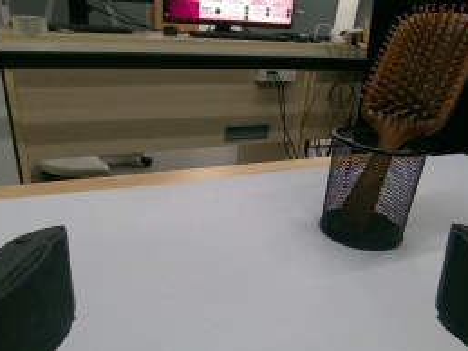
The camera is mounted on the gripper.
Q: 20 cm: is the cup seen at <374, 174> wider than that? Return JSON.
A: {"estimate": false}
